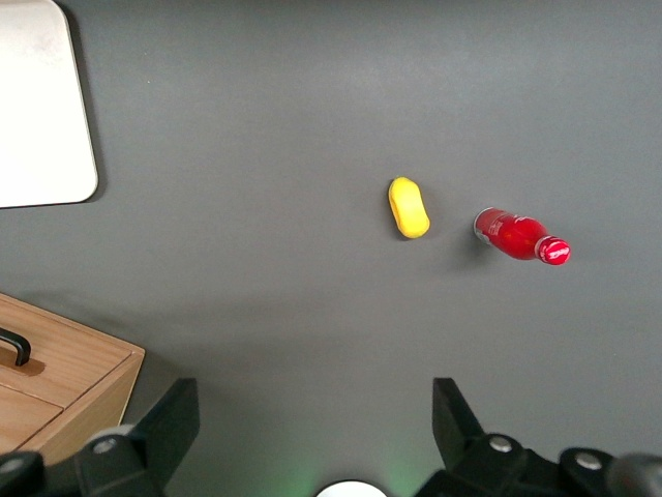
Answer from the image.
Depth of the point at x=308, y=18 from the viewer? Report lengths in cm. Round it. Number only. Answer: 52
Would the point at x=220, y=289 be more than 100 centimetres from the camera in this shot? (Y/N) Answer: N.
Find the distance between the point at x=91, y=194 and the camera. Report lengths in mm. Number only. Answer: 565
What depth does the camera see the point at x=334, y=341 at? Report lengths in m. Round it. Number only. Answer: 0.62
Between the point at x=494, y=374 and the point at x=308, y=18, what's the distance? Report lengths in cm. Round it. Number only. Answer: 59
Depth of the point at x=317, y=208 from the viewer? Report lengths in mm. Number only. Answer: 574
